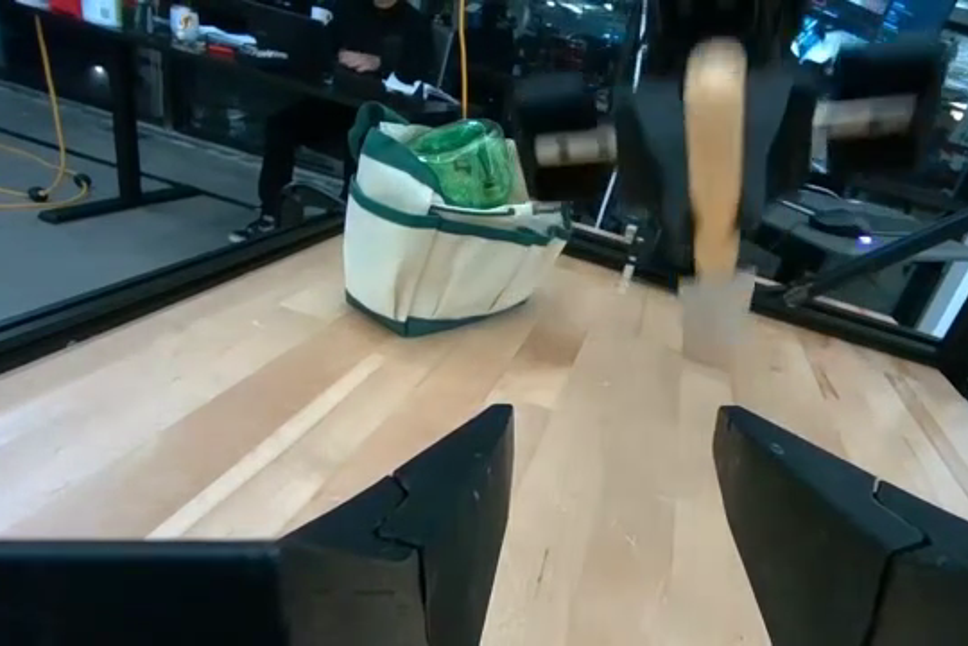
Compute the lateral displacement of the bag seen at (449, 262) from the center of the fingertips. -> Estimate: 9.6 cm to the left.
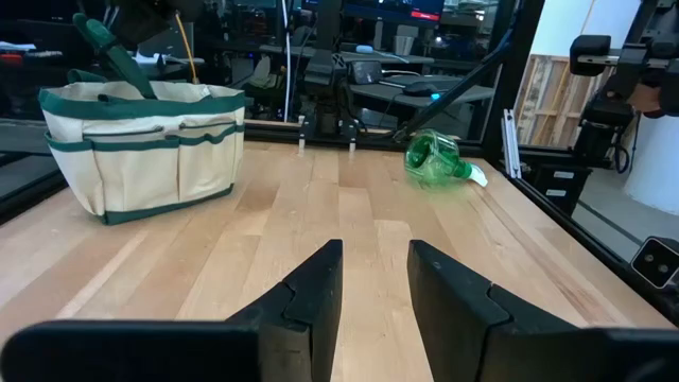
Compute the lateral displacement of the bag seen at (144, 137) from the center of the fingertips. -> Estimate: 23.4 cm to the left.
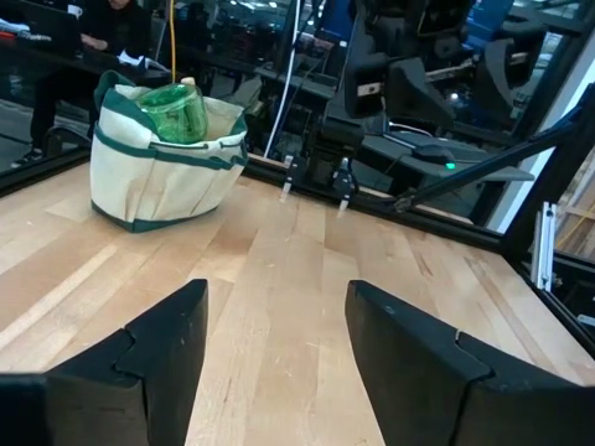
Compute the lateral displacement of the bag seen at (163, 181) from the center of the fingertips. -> Estimate: 9.6 cm to the left.
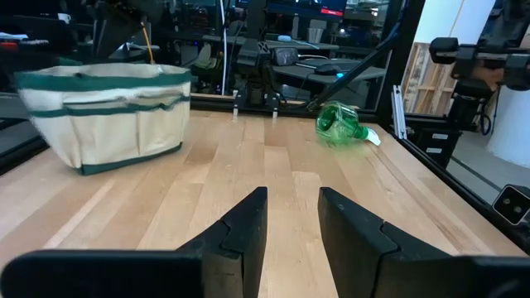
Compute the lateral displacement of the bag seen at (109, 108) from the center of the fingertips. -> Estimate: 23.9 cm to the left.
